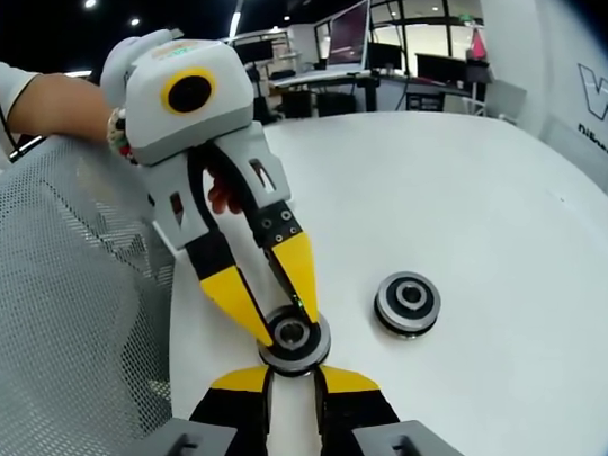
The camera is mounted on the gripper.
The scene depth at the small black-rimmed metal wheel at pixel (294, 339) is 120 millimeters.
The spot at (175, 405) appears at a camera distance of 101 millimeters.
Looking through the camera, the spot at (295, 408) is about 103 millimeters away.
Seen from the camera, the spot at (275, 418) lies at a depth of 98 millimeters.
Measured point to point, the small black-rimmed metal wheel at pixel (294, 339) and the spot at (275, 418) are 48 millimeters apart.
The camera sees the spot at (256, 349) at a depth of 133 millimeters.
The range from the camera to the spot at (294, 171) is 313 millimeters.
